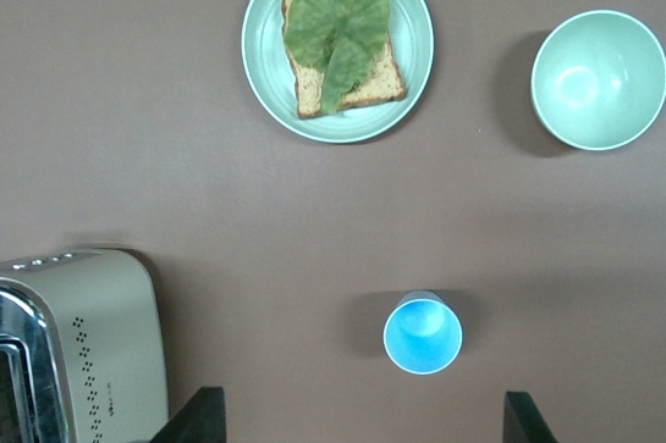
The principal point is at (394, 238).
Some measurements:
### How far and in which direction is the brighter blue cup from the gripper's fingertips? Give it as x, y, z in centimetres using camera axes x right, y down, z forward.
(4.2, 5.0, 37.8)

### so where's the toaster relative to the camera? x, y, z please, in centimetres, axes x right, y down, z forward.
(-26.6, 11.0, 40.0)

